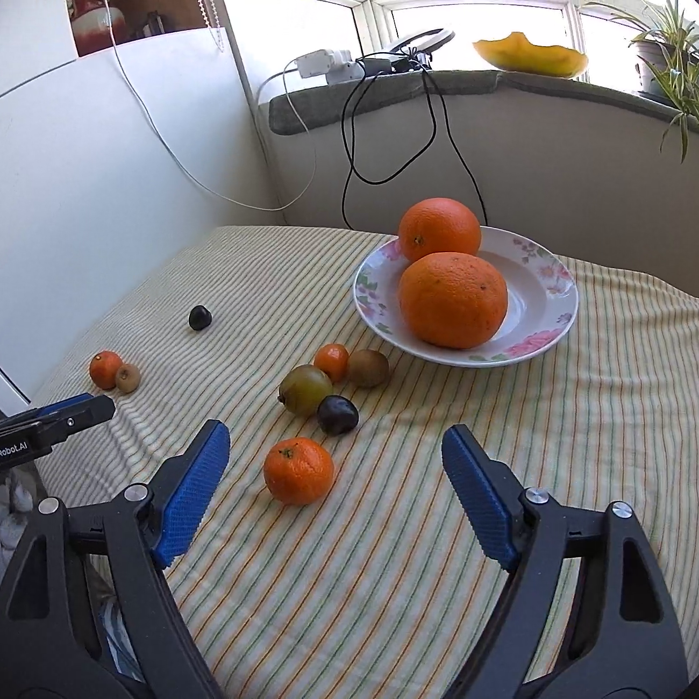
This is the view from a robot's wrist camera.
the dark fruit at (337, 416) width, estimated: 2 centimetres
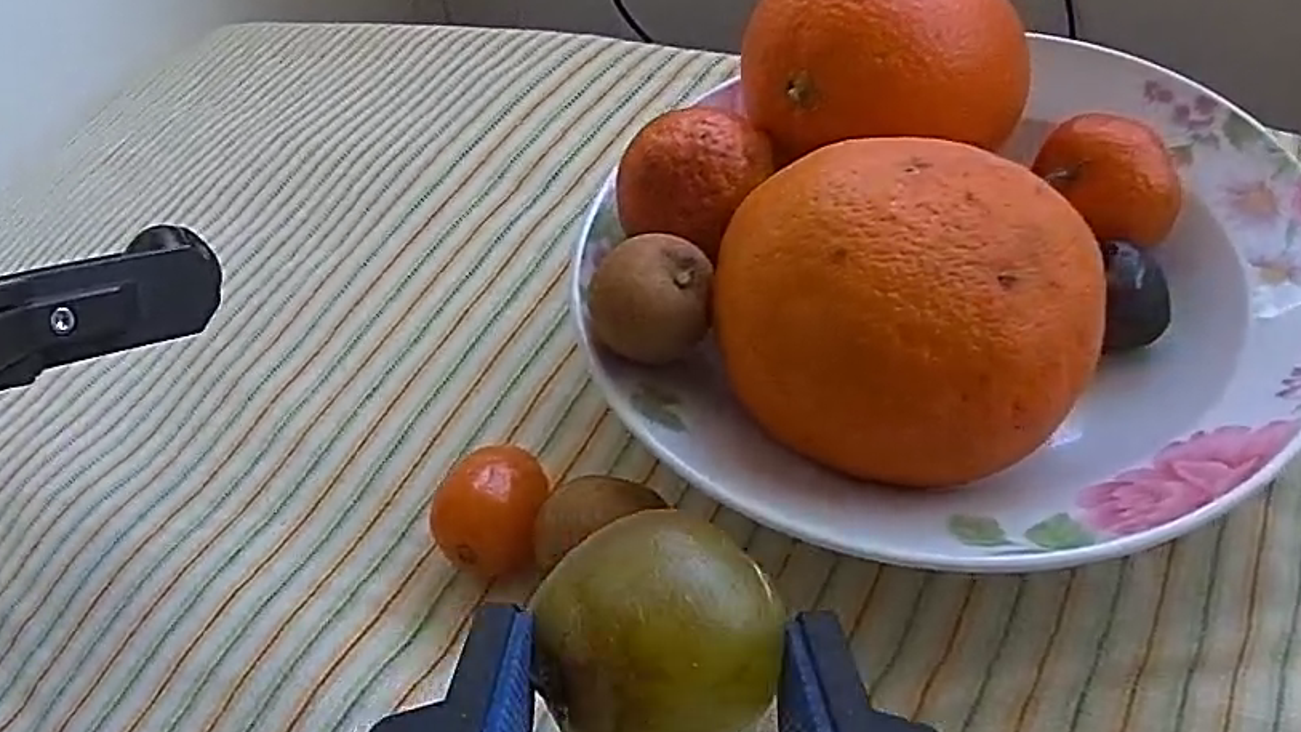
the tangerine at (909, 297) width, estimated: 7 centimetres
